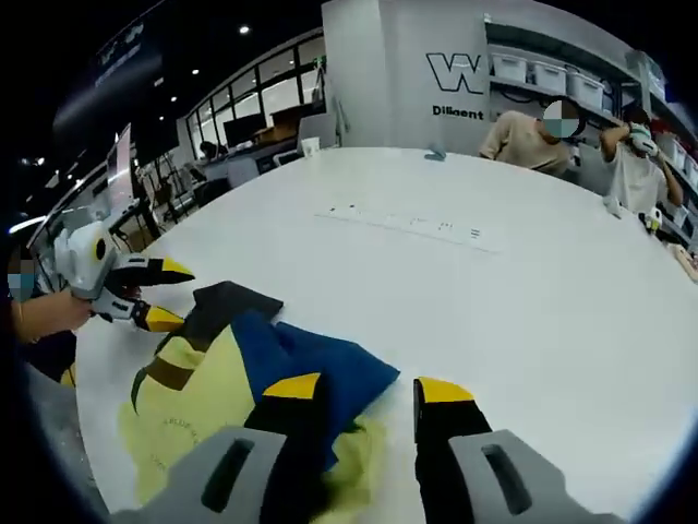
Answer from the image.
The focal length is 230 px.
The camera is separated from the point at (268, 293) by 24cm.
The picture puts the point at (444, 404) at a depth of 8cm.
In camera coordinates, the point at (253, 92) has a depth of 302cm.
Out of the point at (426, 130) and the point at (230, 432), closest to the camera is the point at (230, 432).
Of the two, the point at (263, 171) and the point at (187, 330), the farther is the point at (263, 171).
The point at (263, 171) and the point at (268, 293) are 210cm apart.
